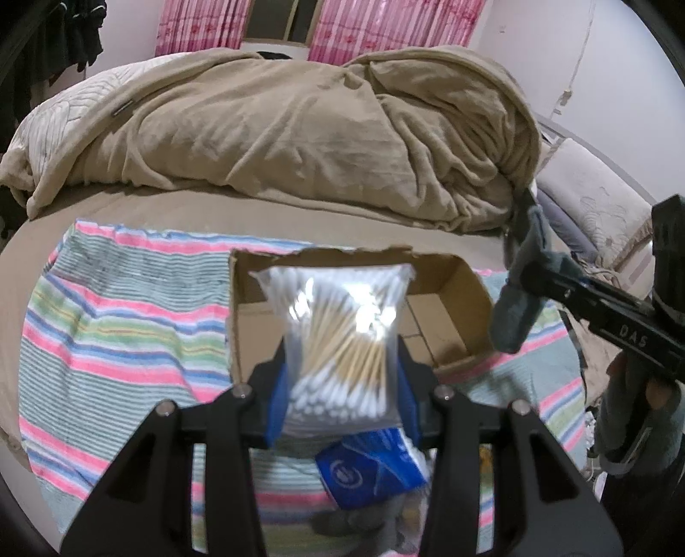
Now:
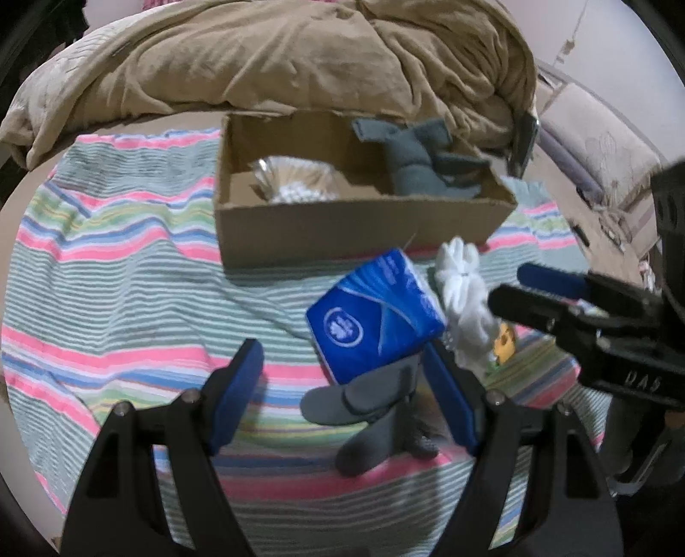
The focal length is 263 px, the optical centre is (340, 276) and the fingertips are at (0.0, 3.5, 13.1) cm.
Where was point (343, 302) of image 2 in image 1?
[347, 457]
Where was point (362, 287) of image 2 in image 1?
[363, 447]
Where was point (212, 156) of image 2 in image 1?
[217, 274]
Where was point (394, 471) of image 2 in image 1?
out of view
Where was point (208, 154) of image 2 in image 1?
[213, 271]
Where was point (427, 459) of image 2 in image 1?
[408, 554]
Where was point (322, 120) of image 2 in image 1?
[329, 257]
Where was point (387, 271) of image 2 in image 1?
[385, 440]
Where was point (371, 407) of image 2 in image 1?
[366, 527]
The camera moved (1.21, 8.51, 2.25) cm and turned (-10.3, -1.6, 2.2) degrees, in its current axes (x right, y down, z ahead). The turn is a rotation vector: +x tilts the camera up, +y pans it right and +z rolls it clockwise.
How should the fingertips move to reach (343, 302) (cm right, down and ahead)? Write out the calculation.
In image 1: (347, 457)
Lens distortion: too large to triangulate
Estimated depth ≈ 15.7 cm
Right of the camera = (x − centre x) × depth ÷ focal length = (343 − 340) × 15.7 ÷ 263 = 0.2 cm
Down from the camera = (y − centre y) × depth ÷ focal length = (302 − 276) × 15.7 ÷ 263 = 1.6 cm
Offset = (right, down, depth) − fingertips = (0.2, 1.6, 15.7) − (0.0, 3.5, 13.1) = (0.2, -1.9, 2.6) cm
If I closed now, would that point be between the fingertips? no
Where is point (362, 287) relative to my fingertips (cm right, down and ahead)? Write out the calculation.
In image 1: (363, 447)
Lens distortion: too large to triangulate
Estimated depth ≈ 15.4 cm
Right of the camera = (x − centre x) × depth ÷ focal length = (362 − 340) × 15.4 ÷ 263 = 1.3 cm
Down from the camera = (y − centre y) × depth ÷ focal length = (287 − 276) × 15.4 ÷ 263 = 0.6 cm
Offset = (right, down, depth) − fingertips = (1.3, 0.6, 15.4) − (0.0, 3.5, 13.1) = (1.3, -2.9, 2.3) cm
If I closed now, would that point be between the fingertips? no
